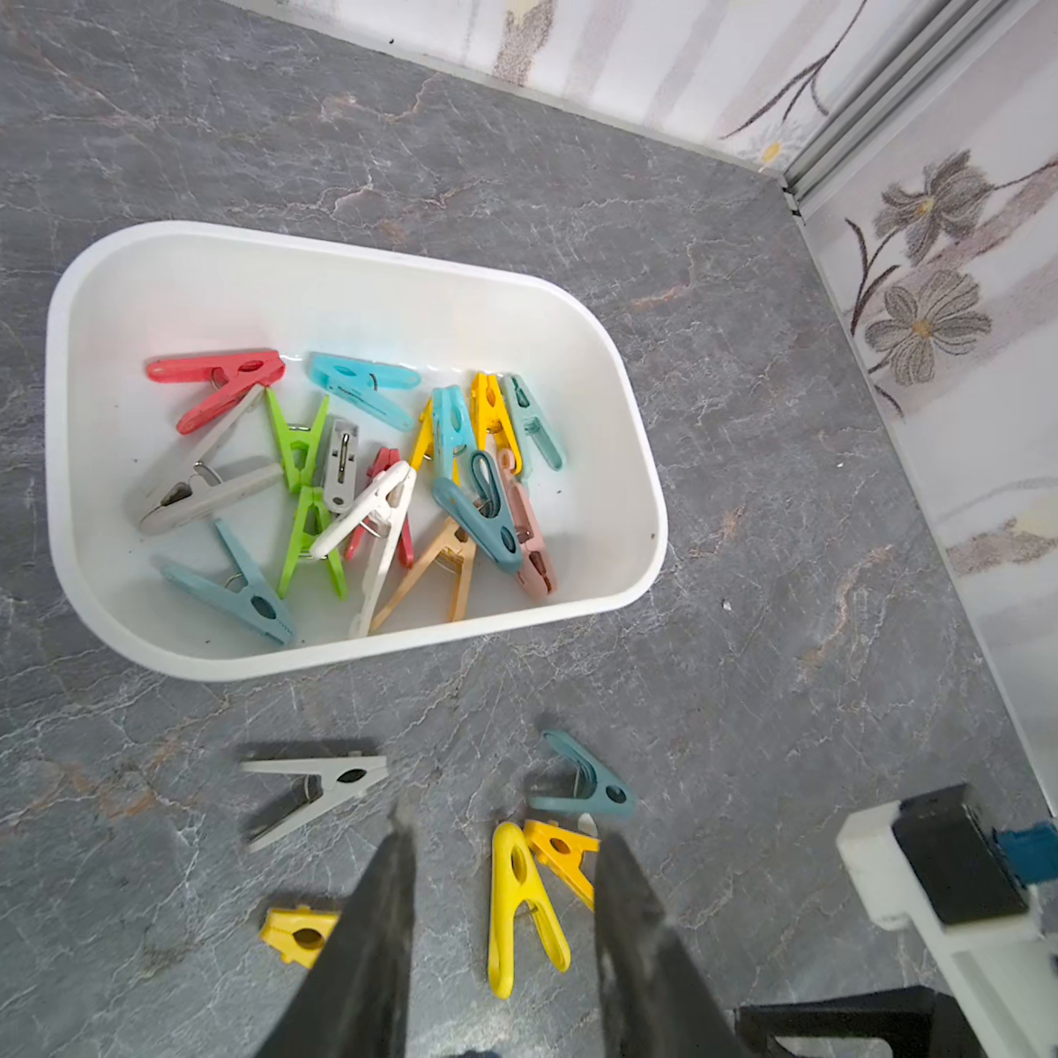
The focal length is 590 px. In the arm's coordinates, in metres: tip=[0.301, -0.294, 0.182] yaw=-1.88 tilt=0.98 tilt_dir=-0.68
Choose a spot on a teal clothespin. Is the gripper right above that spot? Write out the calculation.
Teal clothespin: pixel (606, 799)
Spot straight below the gripper: (300, 826)
Error right in the image ≈ 0.139 m
Error up in the image ≈ 0.009 m
Image right, in the arm's axes = (cos(yaw), sin(yaw)) = (cos(-1.88), sin(-1.88)) = (-0.304, -0.953)
Image up, in the arm's axes = (-sin(yaw), cos(yaw)) = (0.953, -0.304)
Move = error right × image right + error up × image up = 0.139 × (-0.304, -0.953) + 0.009 × (0.953, -0.304) = (-0.034, -0.135) m
Goal = tip + move = (0.301, -0.294) + (-0.034, -0.135) = (0.267, -0.429) m
Distance to move = √((-0.034)² + (-0.135)²) = 0.139 m
Lined up (within 0.02 m)? 0.139 ≥ 0.02, so no
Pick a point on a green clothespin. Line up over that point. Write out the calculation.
Green clothespin: pixel (312, 519)
Spot straight below the gripper: (300, 826)
Error right in the image ≈ -0.009 m, after correcting for the viewing angle (in raw pixels, the point is right of the landing spot)
Error up in the image ≈ 0.118 m
Image right, in the arm's axes = (cos(yaw), sin(yaw)) = (cos(-1.88), sin(-1.88)) = (-0.304, -0.953)
Image up, in the arm's axes = (-sin(yaw), cos(yaw)) = (0.953, -0.304)
Move = error right × image right + error up × image up = -0.009 × (-0.304, -0.953) + 0.118 × (0.953, -0.304) = (0.115, -0.027) m
Goal = tip + move = (0.301, -0.294) + (0.115, -0.027) = (0.416, -0.321) m
Distance to move = √(0.115² + (-0.027)²) = 0.118 m
Lined up before the move (within 0.02 m)? 0.118 ≥ 0.02, so no
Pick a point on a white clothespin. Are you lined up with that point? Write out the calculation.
White clothespin: pixel (353, 773)
Spot straight below the gripper: (300, 826)
Error right in the image ≈ 0.020 m
Error up in the image ≈ 0.018 m
Image right, in the arm's axes = (cos(yaw), sin(yaw)) = (cos(-1.88), sin(-1.88)) = (-0.304, -0.953)
Image up, in the arm's axes = (-sin(yaw), cos(yaw)) = (0.953, -0.304)
Move = error right × image right + error up × image up = 0.020 × (-0.304, -0.953) + 0.018 × (0.953, -0.304) = (0.011, -0.025) m
Goal = tip + move = (0.301, -0.294) + (0.011, -0.025) = (0.312, -0.319) m
Distance to move = √(0.011² + (-0.025)²) = 0.027 m
Lined up (within 0.02 m)? 0.027 ≥ 0.02, so no
